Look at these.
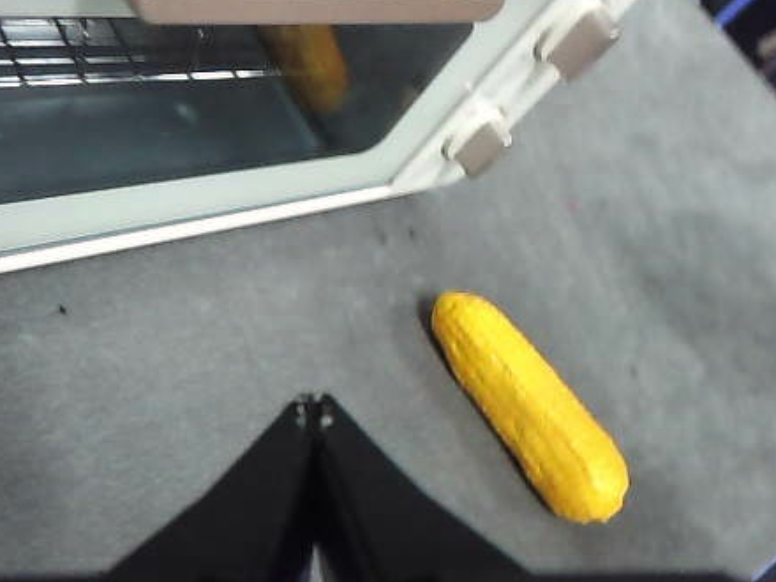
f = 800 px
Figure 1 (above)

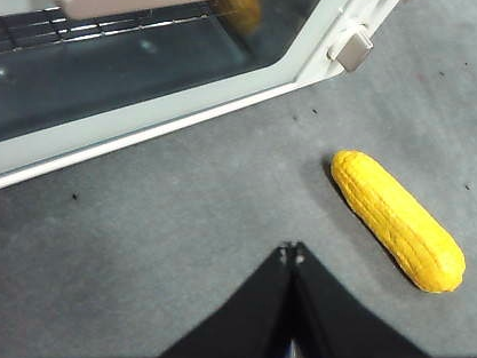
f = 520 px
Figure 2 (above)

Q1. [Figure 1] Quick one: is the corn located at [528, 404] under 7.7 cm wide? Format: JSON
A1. {"answer": true}

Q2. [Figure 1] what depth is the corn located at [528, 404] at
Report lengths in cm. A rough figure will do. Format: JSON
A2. {"answer_cm": 40}

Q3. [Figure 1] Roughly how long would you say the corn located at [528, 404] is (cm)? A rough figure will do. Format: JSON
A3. {"answer_cm": 14}

